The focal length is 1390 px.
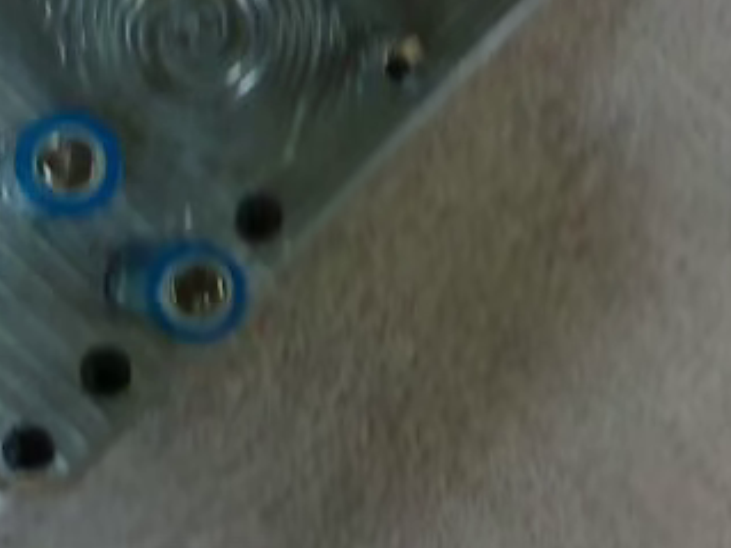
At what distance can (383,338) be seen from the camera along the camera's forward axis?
0.36 metres

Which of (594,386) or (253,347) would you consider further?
(594,386)

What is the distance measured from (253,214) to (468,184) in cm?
9.3

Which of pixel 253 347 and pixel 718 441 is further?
pixel 718 441

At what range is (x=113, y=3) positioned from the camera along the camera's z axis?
0.28m

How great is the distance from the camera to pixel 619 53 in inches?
15.00

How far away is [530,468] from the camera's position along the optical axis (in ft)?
1.23

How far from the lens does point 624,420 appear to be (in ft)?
1.26

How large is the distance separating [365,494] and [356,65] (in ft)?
0.39

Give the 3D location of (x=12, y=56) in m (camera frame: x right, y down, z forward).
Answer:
(-0.070, -0.043, 0.273)

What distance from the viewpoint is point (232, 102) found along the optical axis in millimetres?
288

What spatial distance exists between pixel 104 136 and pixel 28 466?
0.223 ft

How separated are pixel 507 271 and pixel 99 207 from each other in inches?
5.15

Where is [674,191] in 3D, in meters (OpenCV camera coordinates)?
(0.084, -0.023, 0.388)

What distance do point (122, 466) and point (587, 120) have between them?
0.15 m

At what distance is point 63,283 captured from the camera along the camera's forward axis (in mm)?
277

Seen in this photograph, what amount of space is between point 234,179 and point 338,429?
0.09m

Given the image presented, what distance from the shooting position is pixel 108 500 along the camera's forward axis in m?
0.34

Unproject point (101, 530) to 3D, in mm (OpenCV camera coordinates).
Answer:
(-65, 63, 339)

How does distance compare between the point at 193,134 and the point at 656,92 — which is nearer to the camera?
the point at 193,134

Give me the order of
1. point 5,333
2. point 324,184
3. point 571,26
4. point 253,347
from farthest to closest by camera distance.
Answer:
point 571,26, point 253,347, point 324,184, point 5,333

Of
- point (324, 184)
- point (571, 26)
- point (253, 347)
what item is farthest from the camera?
point (571, 26)

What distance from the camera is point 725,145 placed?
39.2 centimetres
